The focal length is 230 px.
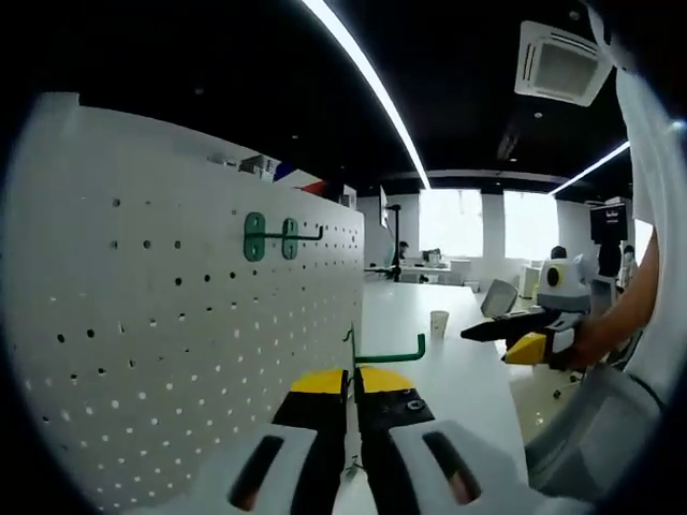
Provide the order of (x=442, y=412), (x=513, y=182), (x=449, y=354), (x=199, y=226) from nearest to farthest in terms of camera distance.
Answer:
(x=199, y=226)
(x=442, y=412)
(x=449, y=354)
(x=513, y=182)

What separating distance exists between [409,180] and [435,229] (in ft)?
4.394

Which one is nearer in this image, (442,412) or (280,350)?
(280,350)

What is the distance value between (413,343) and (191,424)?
67.8cm

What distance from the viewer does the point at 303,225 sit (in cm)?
26.1

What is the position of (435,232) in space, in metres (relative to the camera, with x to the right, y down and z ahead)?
(2.140, -0.722, 5.207)

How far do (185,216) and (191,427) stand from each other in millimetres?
173

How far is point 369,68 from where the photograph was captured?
140.0 centimetres

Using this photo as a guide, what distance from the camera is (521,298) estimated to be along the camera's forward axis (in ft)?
12.940

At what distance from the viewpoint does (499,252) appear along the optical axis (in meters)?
4.727

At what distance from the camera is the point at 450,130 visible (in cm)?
293.1

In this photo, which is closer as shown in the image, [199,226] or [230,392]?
[199,226]

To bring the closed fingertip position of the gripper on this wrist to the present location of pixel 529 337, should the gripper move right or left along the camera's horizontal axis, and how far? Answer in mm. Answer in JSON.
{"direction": "right", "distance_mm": 168}

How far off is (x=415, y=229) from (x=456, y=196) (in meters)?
1.375

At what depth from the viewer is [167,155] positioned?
107mm

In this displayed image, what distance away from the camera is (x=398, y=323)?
0.895 metres

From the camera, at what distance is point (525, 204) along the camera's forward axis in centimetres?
442.2

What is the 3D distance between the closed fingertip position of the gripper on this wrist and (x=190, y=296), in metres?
0.116

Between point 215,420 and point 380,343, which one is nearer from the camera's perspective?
point 215,420

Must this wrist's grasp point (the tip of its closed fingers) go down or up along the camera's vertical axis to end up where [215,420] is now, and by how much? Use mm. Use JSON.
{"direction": "down", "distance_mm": 92}

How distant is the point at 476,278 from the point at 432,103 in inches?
163.21

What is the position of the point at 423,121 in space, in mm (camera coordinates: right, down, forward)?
(1143, -2105, 2800)

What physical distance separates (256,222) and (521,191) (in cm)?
650.4

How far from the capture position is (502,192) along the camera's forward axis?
4648 millimetres

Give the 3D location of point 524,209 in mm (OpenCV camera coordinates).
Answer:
(4585, -1352, 4445)

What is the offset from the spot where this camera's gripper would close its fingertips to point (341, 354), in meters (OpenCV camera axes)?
(-0.007, 0.112, 0.251)

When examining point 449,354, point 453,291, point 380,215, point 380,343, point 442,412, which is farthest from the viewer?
point 380,215
